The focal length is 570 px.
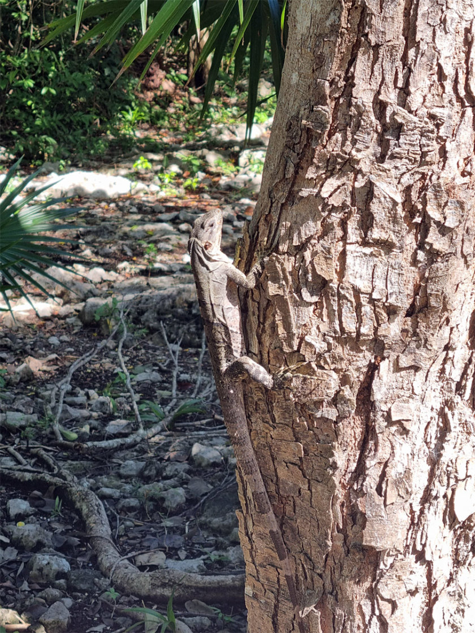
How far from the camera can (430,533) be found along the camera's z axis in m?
1.55

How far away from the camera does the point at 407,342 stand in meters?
1.45

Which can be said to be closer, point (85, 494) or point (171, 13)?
point (171, 13)

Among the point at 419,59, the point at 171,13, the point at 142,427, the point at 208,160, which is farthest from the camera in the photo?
the point at 208,160

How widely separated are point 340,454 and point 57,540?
189cm

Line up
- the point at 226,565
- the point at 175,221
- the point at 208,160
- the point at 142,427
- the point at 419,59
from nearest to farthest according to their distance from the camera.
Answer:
1. the point at 419,59
2. the point at 226,565
3. the point at 142,427
4. the point at 175,221
5. the point at 208,160

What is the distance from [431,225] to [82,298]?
172 inches

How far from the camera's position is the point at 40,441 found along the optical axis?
3.53m

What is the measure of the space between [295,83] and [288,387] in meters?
0.77

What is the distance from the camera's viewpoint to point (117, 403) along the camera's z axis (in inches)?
155

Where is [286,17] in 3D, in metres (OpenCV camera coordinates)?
(0.20, -1.25, 2.40)

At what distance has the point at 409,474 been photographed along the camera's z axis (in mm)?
1509

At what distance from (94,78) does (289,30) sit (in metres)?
8.79

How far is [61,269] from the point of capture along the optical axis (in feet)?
17.9

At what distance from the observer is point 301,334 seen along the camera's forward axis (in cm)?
150

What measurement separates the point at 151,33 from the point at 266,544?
1.62 meters

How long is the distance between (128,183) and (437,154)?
23.2 ft

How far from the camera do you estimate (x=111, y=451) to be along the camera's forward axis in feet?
11.4

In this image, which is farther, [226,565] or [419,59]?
[226,565]

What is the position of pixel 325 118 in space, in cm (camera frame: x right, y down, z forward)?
(21, -47, 136)

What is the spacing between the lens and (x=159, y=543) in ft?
9.32

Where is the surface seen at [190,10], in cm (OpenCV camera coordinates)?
(-22, -145, 272)

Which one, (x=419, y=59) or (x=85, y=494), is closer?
(x=419, y=59)
